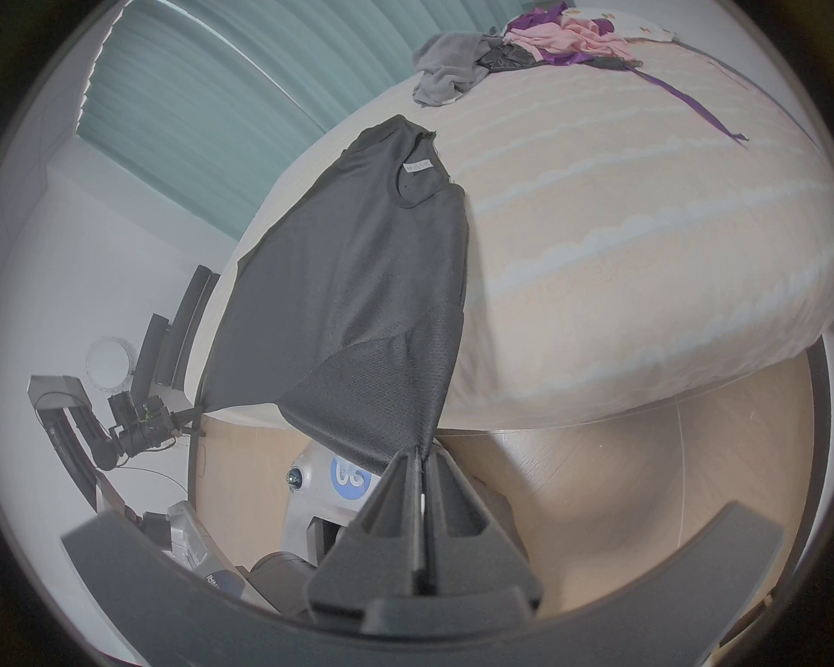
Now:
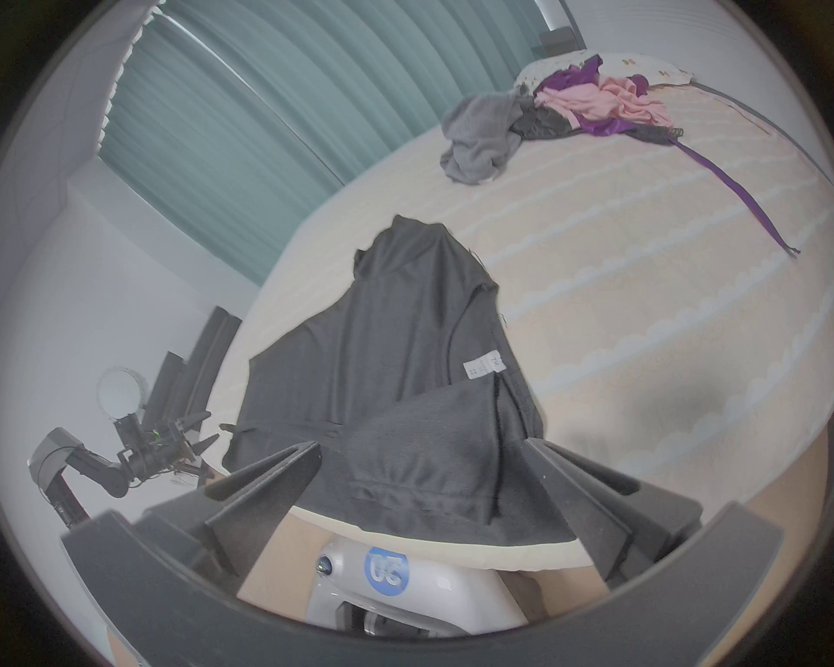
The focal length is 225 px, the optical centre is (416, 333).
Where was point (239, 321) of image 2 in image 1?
[218, 276]
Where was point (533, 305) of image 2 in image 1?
[468, 167]
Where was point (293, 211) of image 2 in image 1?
[274, 163]
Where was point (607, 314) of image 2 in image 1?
[532, 162]
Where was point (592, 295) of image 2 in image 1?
[520, 153]
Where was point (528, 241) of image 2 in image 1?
[473, 131]
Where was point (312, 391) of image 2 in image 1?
[280, 283]
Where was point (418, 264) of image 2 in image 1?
[379, 164]
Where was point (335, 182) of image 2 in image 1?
[318, 132]
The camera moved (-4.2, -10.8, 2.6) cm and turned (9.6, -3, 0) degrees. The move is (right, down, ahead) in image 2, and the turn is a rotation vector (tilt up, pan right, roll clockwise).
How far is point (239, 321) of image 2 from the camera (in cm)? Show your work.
Same point in image 1: (218, 276)
Lens distortion: too large to triangulate
Depth ~ 197.0 cm
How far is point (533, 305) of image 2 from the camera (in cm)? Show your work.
Same point in image 1: (468, 167)
Lens distortion: too large to triangulate
Depth ~ 18.9 cm
